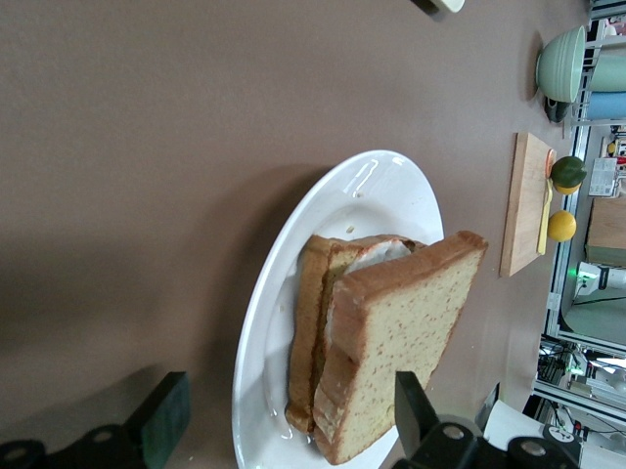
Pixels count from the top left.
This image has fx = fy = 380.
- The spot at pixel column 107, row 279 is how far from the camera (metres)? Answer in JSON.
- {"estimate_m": 0.136}
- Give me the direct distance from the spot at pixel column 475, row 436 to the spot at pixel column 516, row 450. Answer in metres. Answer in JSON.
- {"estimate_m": 0.011}
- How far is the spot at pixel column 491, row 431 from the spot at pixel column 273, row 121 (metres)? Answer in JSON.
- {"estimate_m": 0.699}
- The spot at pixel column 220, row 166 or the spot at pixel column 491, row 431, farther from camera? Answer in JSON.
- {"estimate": "spot at pixel column 491, row 431"}
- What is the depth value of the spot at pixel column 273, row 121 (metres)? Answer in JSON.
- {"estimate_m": 0.189}
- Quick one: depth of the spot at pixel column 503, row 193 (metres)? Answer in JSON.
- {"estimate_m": 0.578}
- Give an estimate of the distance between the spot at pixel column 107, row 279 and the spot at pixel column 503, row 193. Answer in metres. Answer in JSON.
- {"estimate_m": 0.577}
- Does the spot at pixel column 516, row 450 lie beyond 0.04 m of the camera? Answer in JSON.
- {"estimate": true}
